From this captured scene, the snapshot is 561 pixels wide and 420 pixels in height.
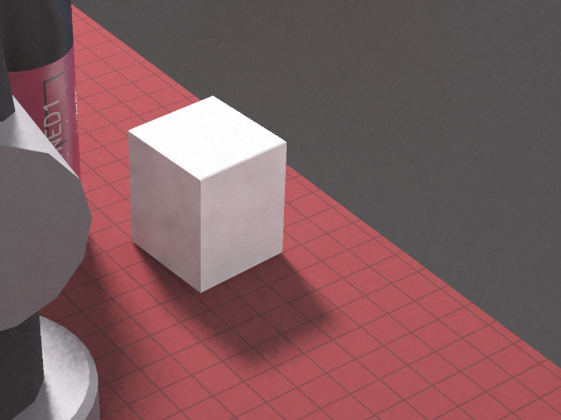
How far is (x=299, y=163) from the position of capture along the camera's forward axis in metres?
2.68

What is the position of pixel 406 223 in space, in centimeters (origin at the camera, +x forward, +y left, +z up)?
(253.9, -21.4, -2.3)

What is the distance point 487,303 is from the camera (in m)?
2.37

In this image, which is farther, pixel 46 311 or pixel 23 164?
pixel 46 311

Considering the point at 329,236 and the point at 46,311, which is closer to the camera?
the point at 46,311

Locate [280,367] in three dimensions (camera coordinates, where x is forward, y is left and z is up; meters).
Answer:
(0.796, 0.000, -0.084)

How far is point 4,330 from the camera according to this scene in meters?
0.68

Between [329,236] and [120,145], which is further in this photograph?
[120,145]

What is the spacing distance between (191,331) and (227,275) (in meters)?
0.05

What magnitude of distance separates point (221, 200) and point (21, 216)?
0.21 metres

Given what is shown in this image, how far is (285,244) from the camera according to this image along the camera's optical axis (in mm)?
888

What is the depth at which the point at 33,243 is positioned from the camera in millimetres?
637

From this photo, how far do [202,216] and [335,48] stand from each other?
7.395ft

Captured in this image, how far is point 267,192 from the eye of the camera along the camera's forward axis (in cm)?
84.5

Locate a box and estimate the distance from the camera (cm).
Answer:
(207, 192), 80.9 cm

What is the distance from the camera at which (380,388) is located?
78.5 centimetres

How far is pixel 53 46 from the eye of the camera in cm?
79.6

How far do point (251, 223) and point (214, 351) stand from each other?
0.272 ft
